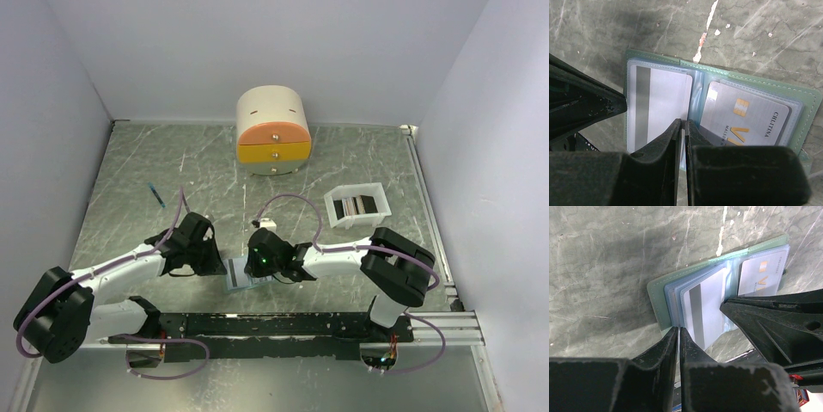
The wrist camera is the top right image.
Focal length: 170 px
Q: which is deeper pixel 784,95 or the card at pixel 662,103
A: That would be the card at pixel 662,103.
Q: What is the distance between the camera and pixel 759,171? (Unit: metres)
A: 0.031 metres or so.
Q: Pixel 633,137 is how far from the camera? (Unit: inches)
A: Its depth is about 6.9 inches.
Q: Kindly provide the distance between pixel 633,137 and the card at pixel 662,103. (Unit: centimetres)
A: 5.3 centimetres or so.
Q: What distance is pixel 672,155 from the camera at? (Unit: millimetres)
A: 84 millimetres or so.
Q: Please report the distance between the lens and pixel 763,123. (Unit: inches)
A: Roughly 4.4 inches from the viewpoint.
